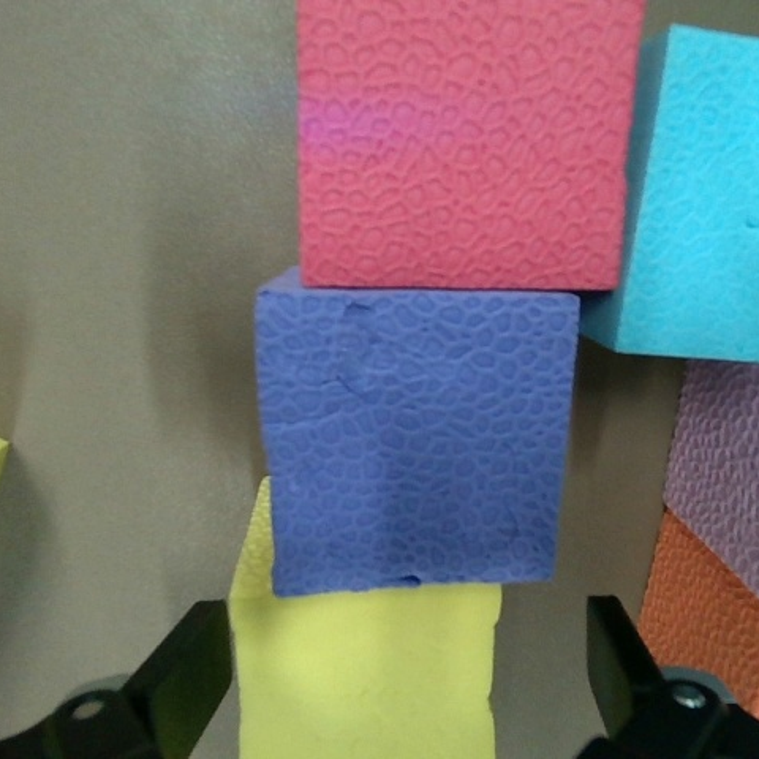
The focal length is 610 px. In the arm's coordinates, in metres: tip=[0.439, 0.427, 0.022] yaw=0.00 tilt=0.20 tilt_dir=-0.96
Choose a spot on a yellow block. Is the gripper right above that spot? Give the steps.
Yellow block: at (380, 672)
Going straight down, the gripper lands at: (409, 604)
Gap right in the picture ≈ -0.008 m
Gap up in the picture ≈ 0.009 m (as if seen from straight overhead; perspective puts the point's pixel below the landing spot)
Picture right, in the arm's axes = (cos(yaw), sin(yaw)) = (cos(0.00), sin(0.00)) = (1.000, 0.000)
Picture up, in the arm's axes = (-sin(yaw), cos(yaw)) = (0.000, 1.000)
Move = gap right * picture right + gap up * picture up = -0.008 * (1.000, 0.000) + 0.009 * (0.000, 1.000) = (-0.008, 0.009) m
Target = tip + move = (0.439, 0.427) + (-0.008, 0.009) = (0.431, 0.436) m
Distance to move = sqrt((-0.008)^2 + 0.009^2) = 0.012 m
Lined up (within 0.02 m)? 0.012 < 0.02, so yes
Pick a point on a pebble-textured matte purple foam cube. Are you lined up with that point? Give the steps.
Pebble-textured matte purple foam cube: at (416, 404)
Going straight down, the gripper lands at: (409, 604)
Gap right in the picture ≈ 0.001 m
Gap up in the picture ≈ 0.068 m
Picture right, in the arm's axes = (cos(yaw), sin(yaw)) = (cos(0.00), sin(0.00)) = (1.000, 0.000)
Picture up, in the arm's axes = (-sin(yaw), cos(yaw)) = (0.000, 1.000)
Move = gap right * picture right + gap up * picture up = 0.001 * (1.000, 0.000) + 0.068 * (0.000, 1.000) = (0.001, 0.068) m
Target = tip + move = (0.439, 0.427) + (0.001, 0.068) = (0.440, 0.495) m
Distance to move = sqrt(0.001^2 + 0.068^2) = 0.068 m
Lined up (within 0.02 m)? 0.068 >= 0.02, so no
